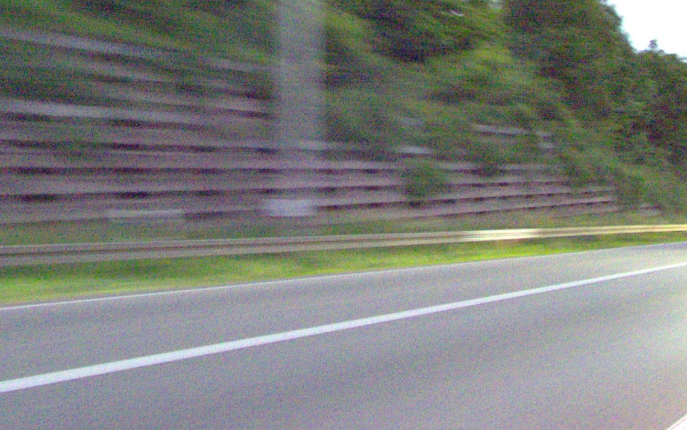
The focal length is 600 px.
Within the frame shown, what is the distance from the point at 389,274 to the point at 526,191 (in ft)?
61.0

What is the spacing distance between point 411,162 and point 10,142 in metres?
14.7

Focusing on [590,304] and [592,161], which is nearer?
[590,304]

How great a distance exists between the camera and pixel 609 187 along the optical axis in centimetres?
3755

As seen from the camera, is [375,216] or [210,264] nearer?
[210,264]

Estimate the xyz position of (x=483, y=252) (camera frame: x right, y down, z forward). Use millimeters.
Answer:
(4201, 1114, 19033)

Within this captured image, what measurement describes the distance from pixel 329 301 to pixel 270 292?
1260 millimetres

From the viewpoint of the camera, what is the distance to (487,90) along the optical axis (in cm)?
3078

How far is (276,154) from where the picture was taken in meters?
18.4

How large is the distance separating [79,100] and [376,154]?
10947 millimetres

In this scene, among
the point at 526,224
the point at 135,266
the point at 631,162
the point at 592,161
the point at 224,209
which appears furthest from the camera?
the point at 631,162

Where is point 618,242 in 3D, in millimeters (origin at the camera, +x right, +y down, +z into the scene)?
(11213, 1060, 26537)

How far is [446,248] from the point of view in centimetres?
1802

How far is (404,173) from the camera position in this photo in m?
23.1

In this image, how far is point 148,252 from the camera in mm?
10581

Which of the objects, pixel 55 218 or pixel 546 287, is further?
pixel 55 218

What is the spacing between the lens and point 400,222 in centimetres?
1997

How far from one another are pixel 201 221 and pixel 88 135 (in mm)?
3757

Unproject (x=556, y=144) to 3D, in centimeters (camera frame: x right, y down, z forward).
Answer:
(1119, -363, 3369)

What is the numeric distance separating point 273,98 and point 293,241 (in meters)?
6.94

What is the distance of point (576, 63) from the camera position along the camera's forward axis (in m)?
44.5

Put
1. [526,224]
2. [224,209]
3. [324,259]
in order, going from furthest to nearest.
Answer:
[526,224] > [224,209] > [324,259]

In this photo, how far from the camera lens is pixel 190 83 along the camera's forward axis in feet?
53.8
